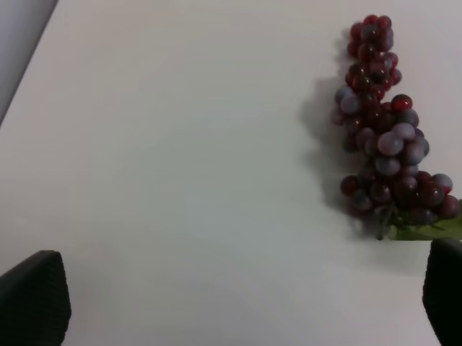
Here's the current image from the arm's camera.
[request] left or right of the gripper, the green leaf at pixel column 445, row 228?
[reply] Looks like right.
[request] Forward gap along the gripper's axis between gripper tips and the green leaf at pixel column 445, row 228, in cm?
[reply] Still 19.3 cm.
